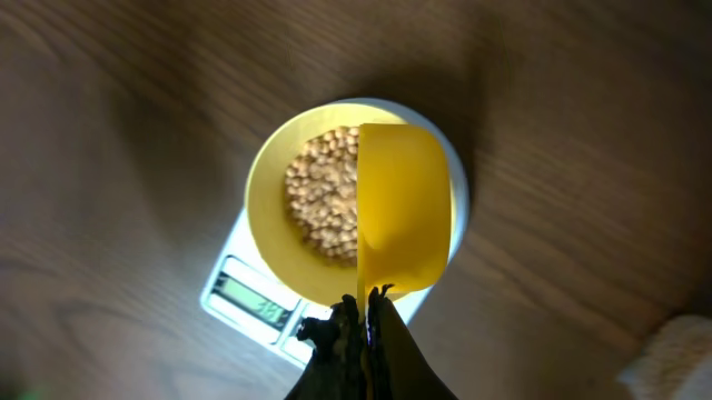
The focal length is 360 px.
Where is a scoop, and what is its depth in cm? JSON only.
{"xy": [404, 177], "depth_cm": 10.8}
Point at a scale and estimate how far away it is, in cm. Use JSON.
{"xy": [246, 298], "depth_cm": 29.0}
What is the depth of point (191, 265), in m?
0.311
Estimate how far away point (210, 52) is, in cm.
28.0
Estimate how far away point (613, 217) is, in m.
0.264
